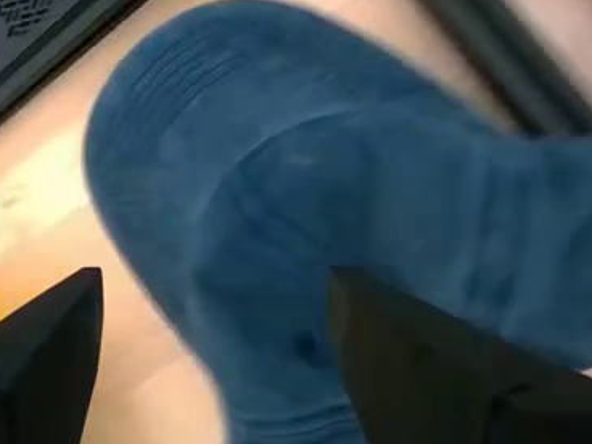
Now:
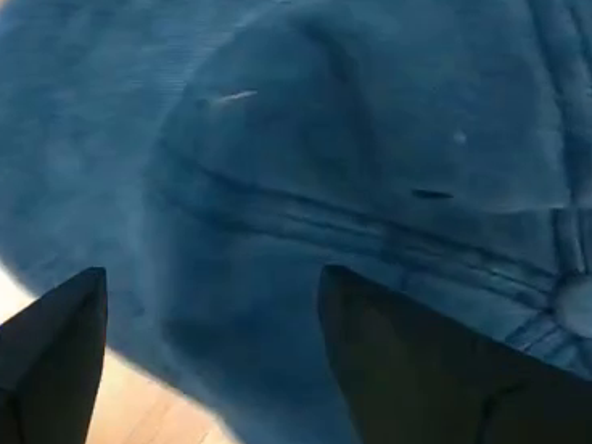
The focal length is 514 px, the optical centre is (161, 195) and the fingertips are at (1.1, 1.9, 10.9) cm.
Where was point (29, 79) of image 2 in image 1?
[175, 78]
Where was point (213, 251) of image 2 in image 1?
[244, 244]
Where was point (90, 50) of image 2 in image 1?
[220, 82]
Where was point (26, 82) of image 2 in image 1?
[172, 79]
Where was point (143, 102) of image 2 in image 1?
[242, 133]
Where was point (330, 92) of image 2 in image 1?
[356, 180]
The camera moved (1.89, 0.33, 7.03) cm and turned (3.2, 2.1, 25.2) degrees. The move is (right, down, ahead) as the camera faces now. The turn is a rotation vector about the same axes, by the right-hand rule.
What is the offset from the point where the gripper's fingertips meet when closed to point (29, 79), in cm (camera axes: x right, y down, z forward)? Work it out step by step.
In image 1: (175, 78)
Lens distortion: small
Corrected for the turn = (175, 78) rotated by (-3.2, -2.1, -25.2) degrees = (112, 116)
Parallax in x = 112 - 29 = 83 px
Pixels from centre = 112 - 161 = -49 px
Depth = (focal length · move right - pixels from centre · move ahead) / parallax = (514 · 1.89 - (-49) · 7.03) / 83 = (971.46 - (-344.47)) / 83 = 1315.93 / 83 = 15.9 cm
Right of the camera = (x - centre x) · depth / focal length = (29 - 161) · 15.9 / 514 = -4.1 cm
Down from the camera = (y - centre y) · depth / focal length = (79 - 195) · 15.9 / 514 = -3.6 cm
Offset = (right, down, depth) - fingertips = (-4.1, -3.6, 15.9) - (1.1, 1.9, 10.9) = (-5.2, -5.5, 5.0) cm
If I closed now, would that point be between the fingertips? no
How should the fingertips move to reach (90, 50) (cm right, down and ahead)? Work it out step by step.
In image 1: (220, 82)
Lens distortion: small
Corrected for the turn = (220, 82) rotated by (-3.2, -2.1, -25.2) degrees = (154, 101)
Parallax in x = 154 - 90 = 64 px
Pixels from centre = 154 - 161 = -7 px
Depth = (focal length · move right - pixels from centre · move ahead) / parallax = (514 · 1.89 - (-7) · 7.03) / 64 = (971.46 - (-49.21)) / 64 = 1020.67 / 64 = 15.9 cm
Right of the camera = (x - centre x) · depth / focal length = (90 - 161) · 15.9 / 514 = -2.2 cm
Down from the camera = (y - centre y) · depth / focal length = (50 - 195) · 15.9 / 514 = -4.5 cm
Offset = (right, down, depth) - fingertips = (-2.2, -4.5, 15.9) - (1.1, 1.9, 10.9) = (-3.3, -6.4, 5.0) cm
If I closed now, would that point be between the fingertips? no
